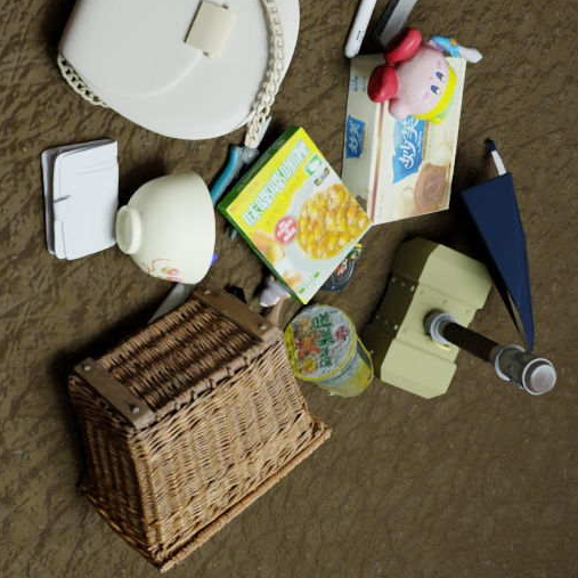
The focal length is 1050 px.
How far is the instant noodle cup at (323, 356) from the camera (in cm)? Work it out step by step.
Edge pixels: (331, 306), (331, 394)
Actual size ≈ 11.1 cm
Size in pixels = 394 - 306 = 88 px
Distance = focal length × actual size / size in pixels = 1050 × 11.1 / 88 = 132.4 cm
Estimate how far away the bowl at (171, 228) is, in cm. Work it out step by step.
Edge pixels: (177, 173), (177, 283)
Actual size ≈ 11.3 cm
Size in pixels = 283 - 173 = 110 px
Distance = focal length × actual size / size in pixels = 1050 × 11.3 / 110 = 107.9 cm
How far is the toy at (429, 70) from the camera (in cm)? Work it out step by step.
Edge pixels: (445, 36), (394, 118)
Actual size ≈ 11.2 cm
Size in pixels = √((445 - 394)² + (118 - 36)²) = 97 px
Distance = focal length × actual size / size in pixels = 1050 × 11.2 / 97 = 121.2 cm
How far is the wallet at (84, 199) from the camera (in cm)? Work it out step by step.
Edge pixels: (77, 143), (85, 257)
Actual size ≈ 11.5 cm
Size in pixels = √((85 - 77)² + (257 - 143)²) = 114 px
Distance = focal length × actual size / size in pixels = 1050 × 11.5 / 114 = 105.9 cm
